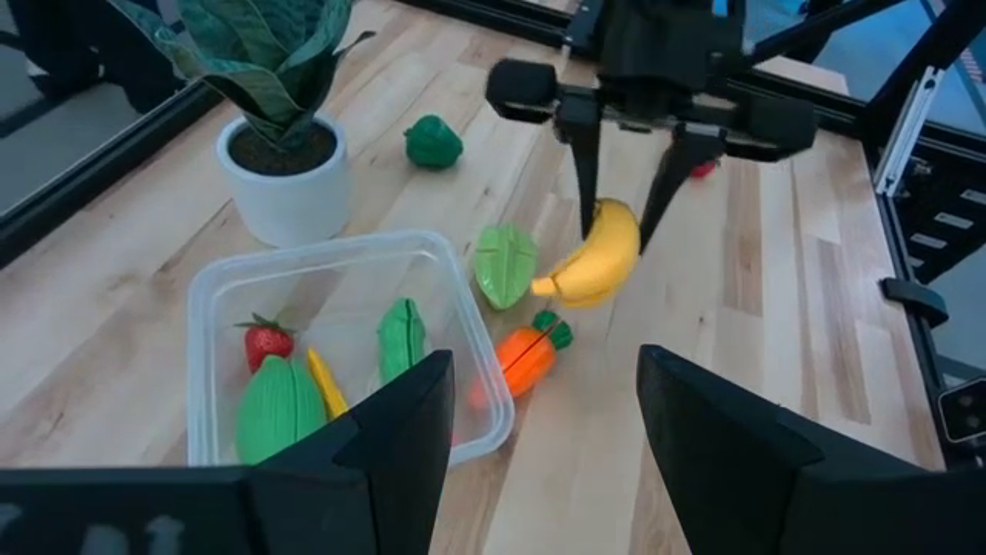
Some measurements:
Question: Suppose the picture is drawn on a screen starting at its top row. Which shows up first, the orange carrot seen at (524, 355) or the tupperware seen at (322, 253)? Answer in JSON.
Answer: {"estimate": "the tupperware"}

Question: Which direction, right or left, must x grow across the image so that the yellow banana seen at (593, 258) gets a smaller x than the tupperware seen at (322, 253)? Answer in JSON.
Answer: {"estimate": "left"}

Question: A list of the two items meant to run from left to right was accidentally written right to left. Which item heads that mistaken list, the orange carrot seen at (524, 355) or the tupperware seen at (322, 253)? Answer in JSON.
Answer: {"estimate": "the orange carrot"}

